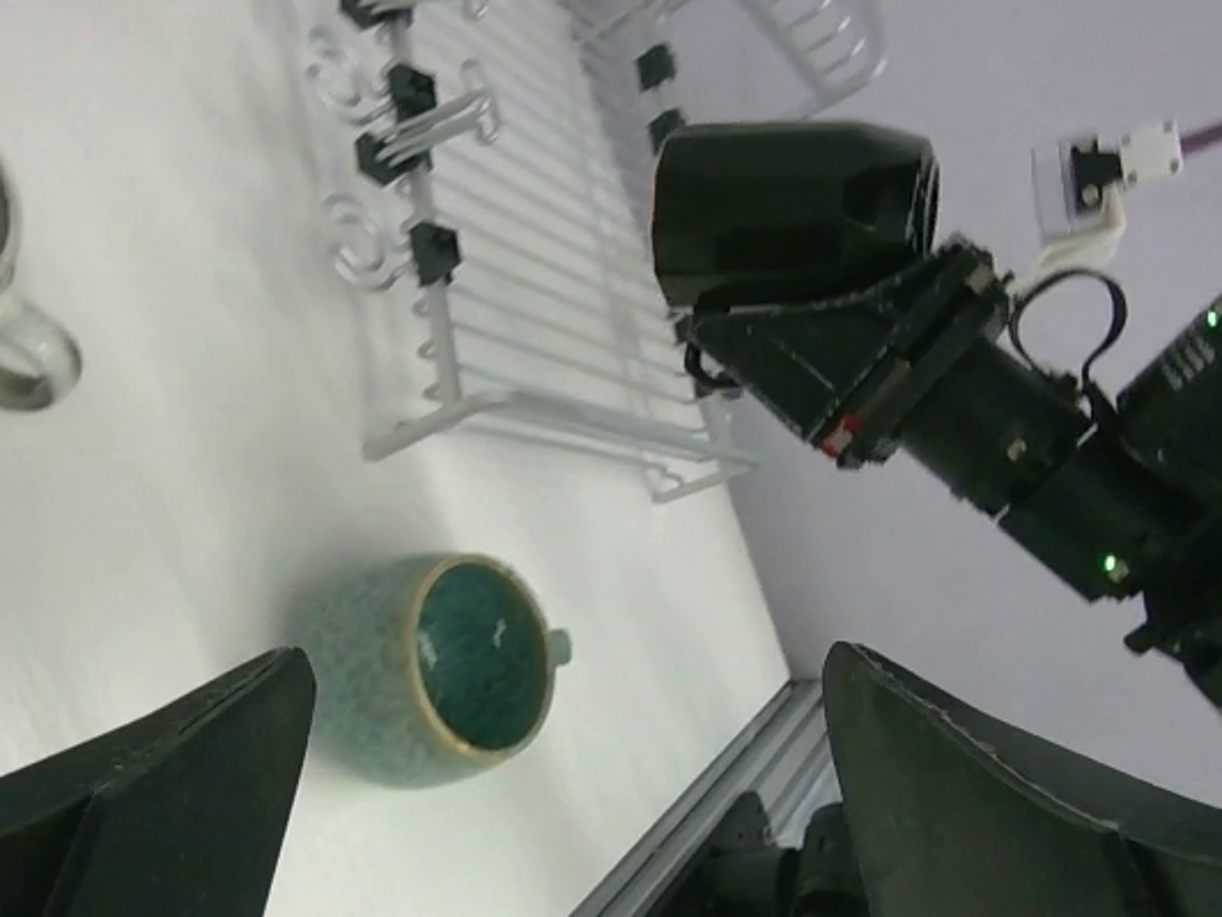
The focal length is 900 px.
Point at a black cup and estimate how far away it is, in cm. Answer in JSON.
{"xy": [795, 203], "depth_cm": 36.2}
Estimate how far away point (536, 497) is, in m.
0.589
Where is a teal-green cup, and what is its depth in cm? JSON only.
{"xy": [444, 667], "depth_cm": 44.1}
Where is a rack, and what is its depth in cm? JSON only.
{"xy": [522, 299], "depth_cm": 62.8}
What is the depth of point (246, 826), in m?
0.120
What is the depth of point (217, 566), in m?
0.395
